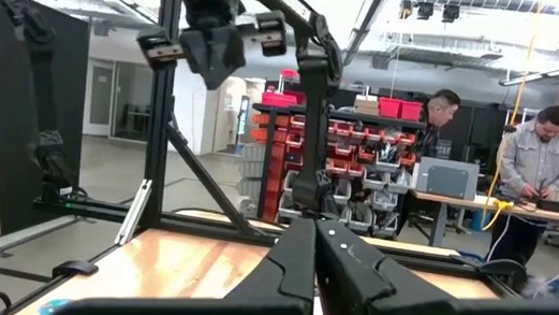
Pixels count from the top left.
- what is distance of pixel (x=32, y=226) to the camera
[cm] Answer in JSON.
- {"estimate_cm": 262.5}
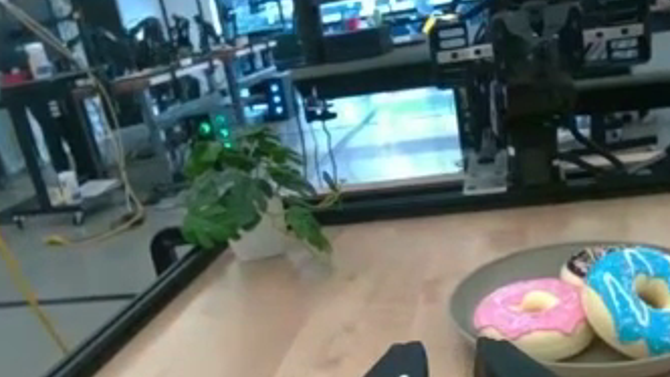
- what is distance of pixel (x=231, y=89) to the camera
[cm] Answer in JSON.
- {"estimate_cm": 451.8}
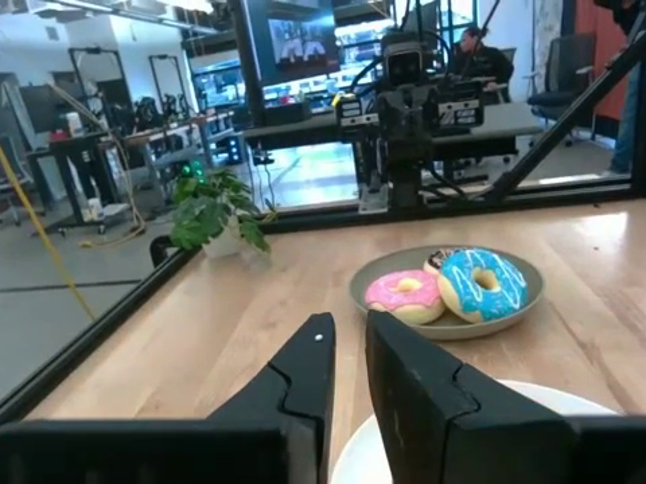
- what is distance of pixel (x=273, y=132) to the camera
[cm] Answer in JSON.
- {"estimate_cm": 118.6}
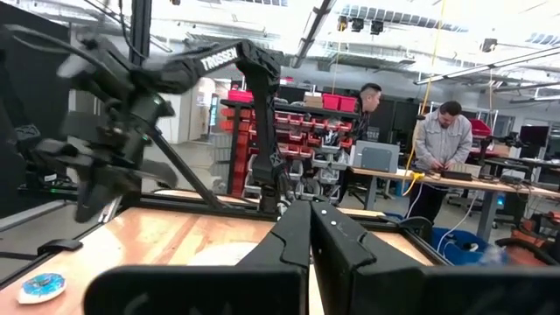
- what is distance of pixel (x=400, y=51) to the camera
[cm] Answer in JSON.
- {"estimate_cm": 459.1}
